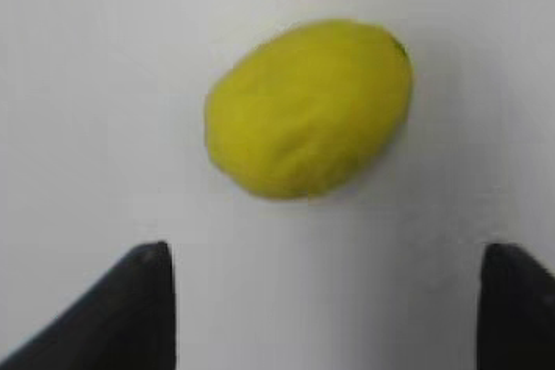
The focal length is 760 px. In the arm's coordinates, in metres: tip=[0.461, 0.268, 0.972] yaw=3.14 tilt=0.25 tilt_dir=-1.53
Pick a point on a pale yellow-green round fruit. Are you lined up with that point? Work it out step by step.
Pale yellow-green round fruit: at (308, 108)
Going straight down, the gripper lands at: (325, 135)
Offset right in the picture ≈ -0.007 m
Offset up in the picture ≈ 0.010 m
Picture right, in the arm's axes = (cos(yaw), sin(yaw)) = (cos(3.14), sin(3.14)) = (-1.000, 0.002)
Picture up, in the arm's axes = (-sin(yaw), cos(yaw)) = (-0.002, -1.000)
Move = offset right * picture right + offset up * picture up = -0.007 * (-1.000, 0.002) + 0.010 * (-0.002, -1.000) = (0.007, -0.010) m
Goal = tip + move = (0.461, 0.268) + (0.007, -0.010) = (0.468, 0.258) m
Length of the move = sqrt(0.007^2 + (-0.010)^2) = 0.012 m
Lined up (within 0.02 m)? 0.012 < 0.02, so yes
